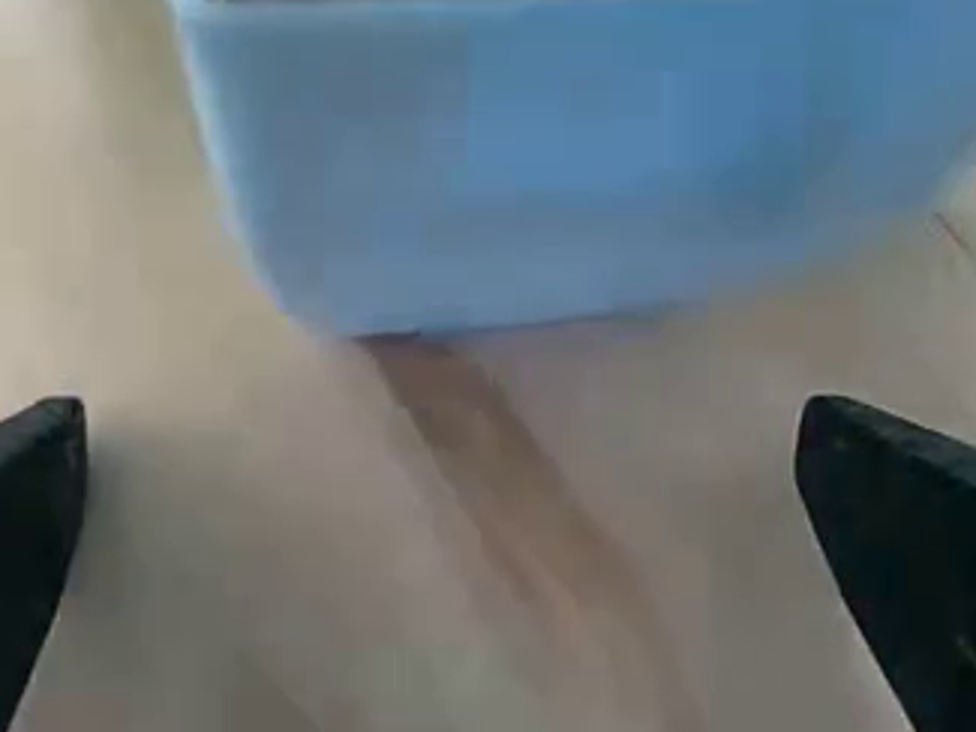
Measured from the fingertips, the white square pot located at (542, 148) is 3.8 cm away.
